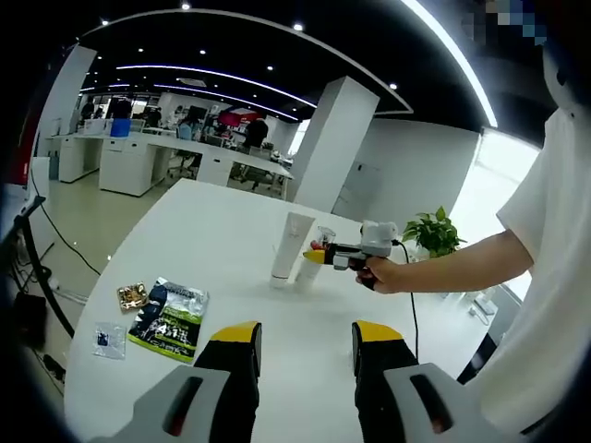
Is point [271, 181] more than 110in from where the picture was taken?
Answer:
yes
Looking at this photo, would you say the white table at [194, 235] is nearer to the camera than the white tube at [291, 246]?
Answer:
no
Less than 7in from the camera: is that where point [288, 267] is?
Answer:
no
